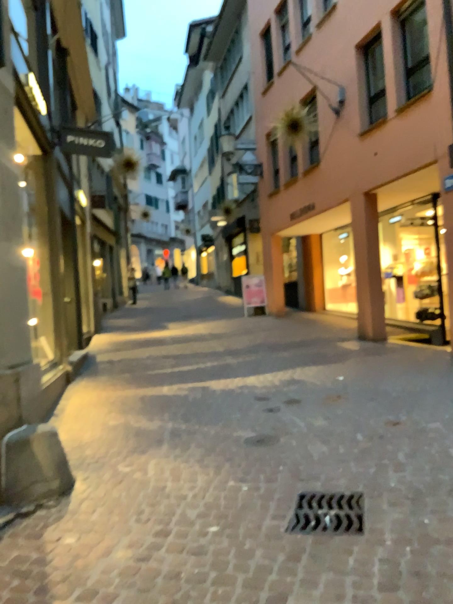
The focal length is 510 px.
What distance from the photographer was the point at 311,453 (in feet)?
11.8

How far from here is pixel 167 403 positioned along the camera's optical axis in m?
4.72

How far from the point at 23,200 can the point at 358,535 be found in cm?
301

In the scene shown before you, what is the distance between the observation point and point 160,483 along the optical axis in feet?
10.3

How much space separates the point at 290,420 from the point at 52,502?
206 cm

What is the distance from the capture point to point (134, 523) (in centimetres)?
267

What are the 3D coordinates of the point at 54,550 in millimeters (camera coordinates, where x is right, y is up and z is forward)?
(-828, -1230, 2467)

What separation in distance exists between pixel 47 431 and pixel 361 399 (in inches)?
117

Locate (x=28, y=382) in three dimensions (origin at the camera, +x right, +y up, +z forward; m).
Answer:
(-1.32, -0.58, 3.41)

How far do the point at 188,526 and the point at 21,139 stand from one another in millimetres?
3011

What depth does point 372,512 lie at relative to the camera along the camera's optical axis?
8.79 ft

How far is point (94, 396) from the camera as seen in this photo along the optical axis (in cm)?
490

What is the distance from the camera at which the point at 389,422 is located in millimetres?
4125

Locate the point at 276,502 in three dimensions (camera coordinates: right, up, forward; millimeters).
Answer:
(283, -1161, 2859)

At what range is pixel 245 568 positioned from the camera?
2195mm

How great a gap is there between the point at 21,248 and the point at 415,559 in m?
2.96

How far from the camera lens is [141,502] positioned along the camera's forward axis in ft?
9.55
